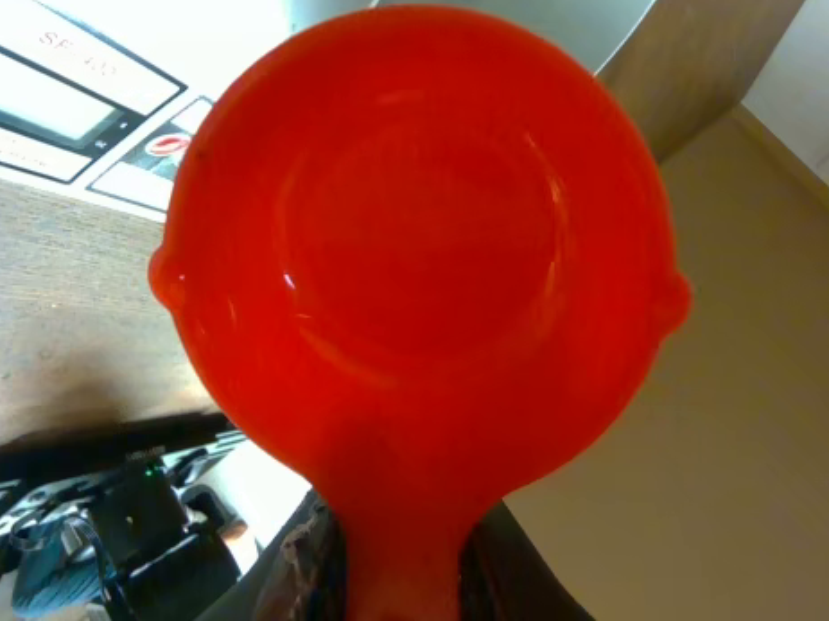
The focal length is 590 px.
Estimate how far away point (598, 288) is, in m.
0.077
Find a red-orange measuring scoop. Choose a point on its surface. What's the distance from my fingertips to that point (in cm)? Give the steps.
Where the fingertips would meet: at (410, 505), depth: about 9.5 cm
Red-orange measuring scoop: at (420, 288), depth: about 8.2 cm
Ahead = object depth - fingertip depth = 8.2 - 9.5 = -1.3 cm
Right of the fingertips: about 0.2 cm
Down from the fingertips: about -3.5 cm
Distance = sqrt(ahead^2 + right^2 + down^2) = sqrt((-1.3)^2 + 0.2^2 + (-3.5)^2) = 3.7 cm
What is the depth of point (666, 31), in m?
0.453
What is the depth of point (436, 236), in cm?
8.1
